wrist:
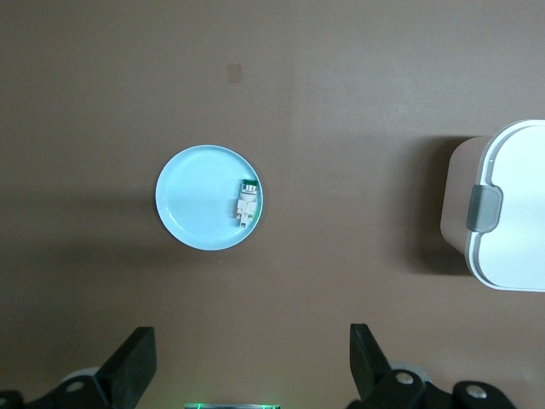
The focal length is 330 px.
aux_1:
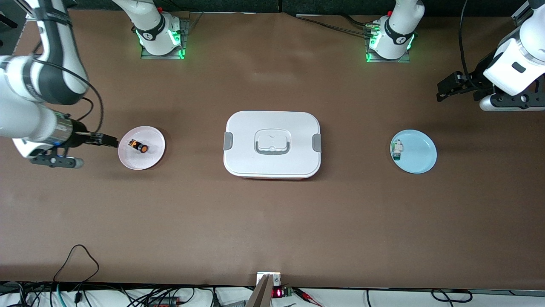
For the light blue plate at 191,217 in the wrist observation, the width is 7.4 inches.
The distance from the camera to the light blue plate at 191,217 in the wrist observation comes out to 23.2 inches.
